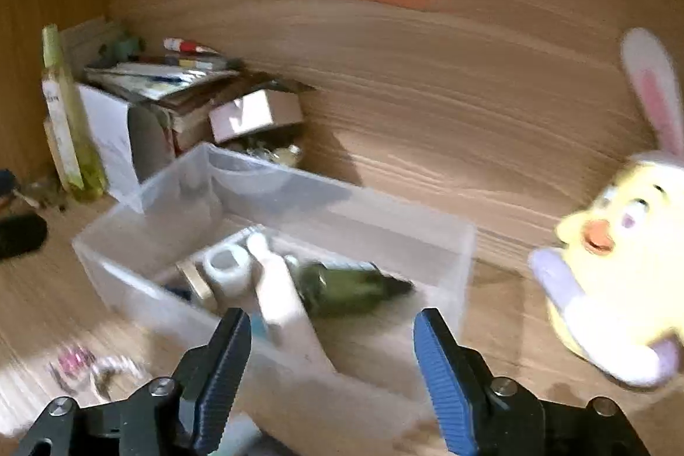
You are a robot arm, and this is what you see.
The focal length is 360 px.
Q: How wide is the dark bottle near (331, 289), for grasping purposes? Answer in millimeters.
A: 40 millimeters.
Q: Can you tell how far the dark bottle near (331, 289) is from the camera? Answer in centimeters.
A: 24.8 centimeters.
